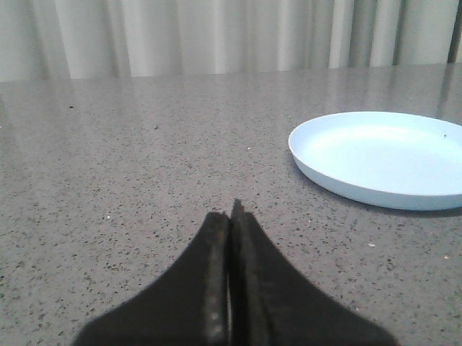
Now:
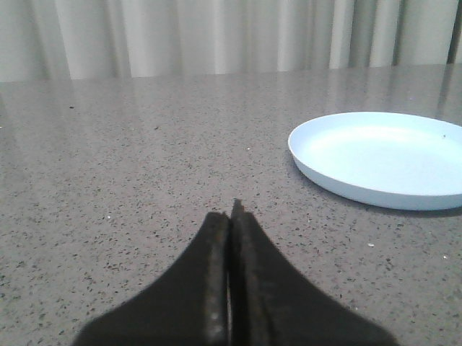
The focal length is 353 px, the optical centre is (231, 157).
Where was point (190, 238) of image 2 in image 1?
[190, 239]
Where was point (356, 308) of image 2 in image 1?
[356, 309]
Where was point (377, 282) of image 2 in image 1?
[378, 283]
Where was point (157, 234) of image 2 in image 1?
[156, 234]
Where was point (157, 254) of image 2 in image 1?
[156, 254]
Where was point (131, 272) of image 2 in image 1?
[131, 272]
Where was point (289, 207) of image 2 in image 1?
[290, 207]
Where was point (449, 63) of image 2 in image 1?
[449, 62]
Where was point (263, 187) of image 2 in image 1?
[263, 187]
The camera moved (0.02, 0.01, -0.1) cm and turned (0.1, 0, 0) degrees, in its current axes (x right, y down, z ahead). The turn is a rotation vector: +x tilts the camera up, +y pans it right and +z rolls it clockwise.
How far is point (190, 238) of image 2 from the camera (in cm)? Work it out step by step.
In image 1: (190, 239)
Lens distortion: small
Without the rotation = (190, 239) rotated by (-0.1, 0, 0) degrees = (190, 240)
Parallax in y = 240 - 238 = 2 px, too small to triangulate
Depth ~ 25.3 cm
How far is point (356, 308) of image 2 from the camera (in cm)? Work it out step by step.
In image 1: (356, 309)
Lens distortion: small
Without the rotation = (356, 309) rotated by (-0.1, 0, 0) degrees = (356, 310)
Parallax in y = 310 - 308 = 2 px, too small to triangulate
Depth ~ 19.3 cm
